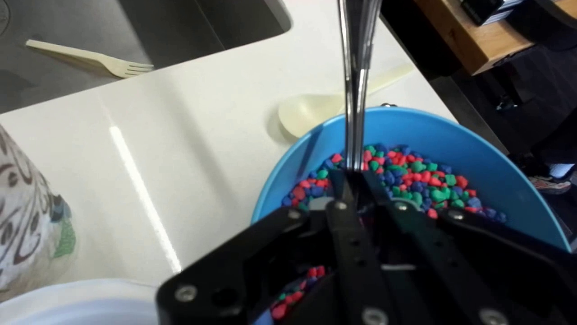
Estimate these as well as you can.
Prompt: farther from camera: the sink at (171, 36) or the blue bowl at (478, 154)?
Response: The sink.

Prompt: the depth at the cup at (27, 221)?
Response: 11.5cm.

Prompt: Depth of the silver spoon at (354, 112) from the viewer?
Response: 15.7cm.

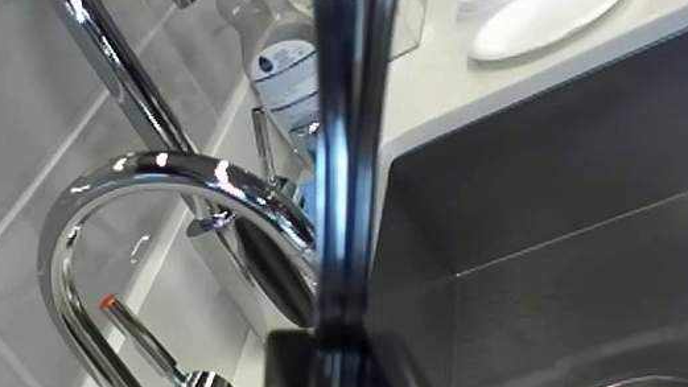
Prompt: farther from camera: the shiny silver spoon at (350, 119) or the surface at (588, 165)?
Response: The surface at (588, 165).

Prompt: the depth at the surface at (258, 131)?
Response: 88.8cm.

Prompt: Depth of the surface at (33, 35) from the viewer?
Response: 65.5cm.

